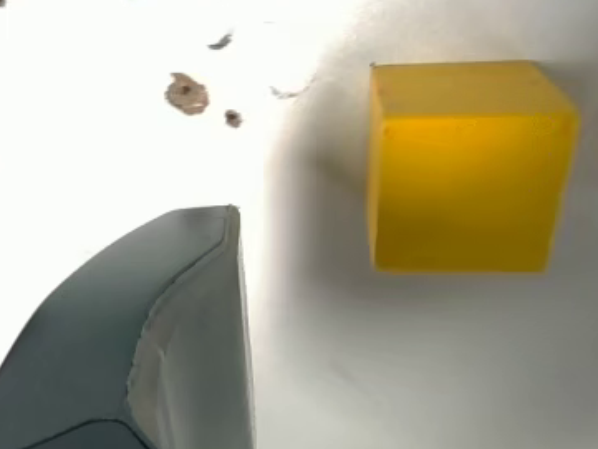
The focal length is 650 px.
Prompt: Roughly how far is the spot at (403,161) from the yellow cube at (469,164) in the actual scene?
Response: approx. 1.3 cm

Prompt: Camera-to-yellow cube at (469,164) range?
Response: approx. 13.8 cm

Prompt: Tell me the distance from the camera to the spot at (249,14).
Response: approx. 17.0 cm

